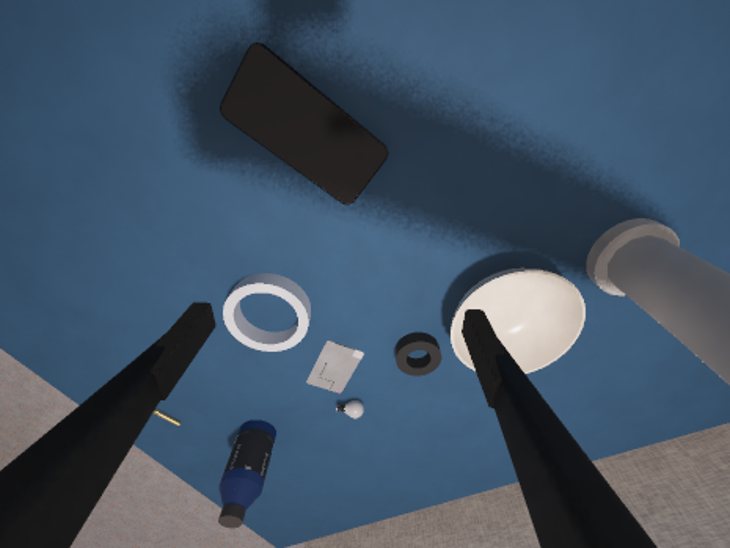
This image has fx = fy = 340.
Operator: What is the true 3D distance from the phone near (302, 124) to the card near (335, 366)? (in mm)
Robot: Approx. 309 millimeters.
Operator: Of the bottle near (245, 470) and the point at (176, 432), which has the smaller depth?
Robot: The bottle near (245, 470).
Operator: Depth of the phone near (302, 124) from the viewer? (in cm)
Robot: Approx. 31.7 centimeters.
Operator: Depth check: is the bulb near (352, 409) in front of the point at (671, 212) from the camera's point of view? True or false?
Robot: False.
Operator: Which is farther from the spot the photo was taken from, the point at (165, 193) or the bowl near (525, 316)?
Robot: The bowl near (525, 316).
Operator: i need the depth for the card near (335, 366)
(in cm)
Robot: Approx. 47.3 centimeters.
